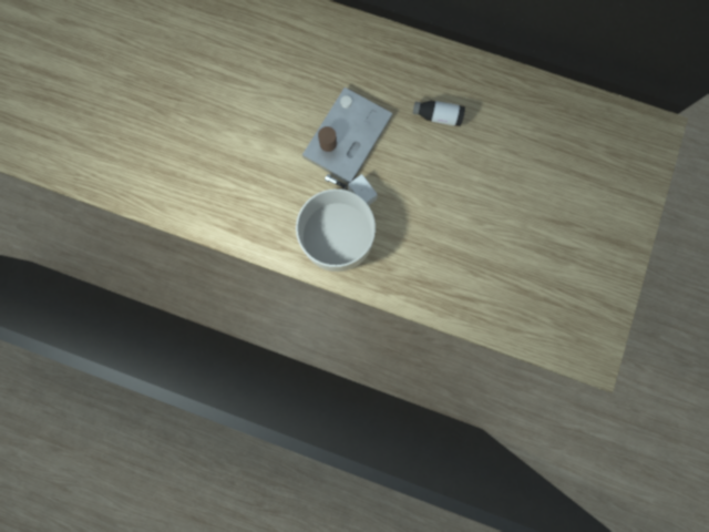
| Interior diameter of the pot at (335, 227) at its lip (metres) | 0.166 |
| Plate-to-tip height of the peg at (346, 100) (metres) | 0.010 |
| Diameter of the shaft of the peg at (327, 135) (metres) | 0.043 |
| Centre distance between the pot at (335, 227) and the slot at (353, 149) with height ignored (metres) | 0.212 |
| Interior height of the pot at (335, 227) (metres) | 0.096 |
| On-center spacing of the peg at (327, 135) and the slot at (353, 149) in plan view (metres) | 0.063 |
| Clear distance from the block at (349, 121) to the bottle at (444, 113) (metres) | 0.049 |
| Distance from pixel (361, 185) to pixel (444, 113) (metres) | 0.266 |
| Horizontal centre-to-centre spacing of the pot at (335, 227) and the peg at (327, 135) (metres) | 0.225 |
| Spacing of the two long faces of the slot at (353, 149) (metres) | 0.020 |
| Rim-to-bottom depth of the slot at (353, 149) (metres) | 0.014 |
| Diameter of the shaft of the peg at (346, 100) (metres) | 0.027 |
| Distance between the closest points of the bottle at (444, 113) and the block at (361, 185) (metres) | 0.203 |
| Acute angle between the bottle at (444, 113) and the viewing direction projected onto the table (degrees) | 78 |
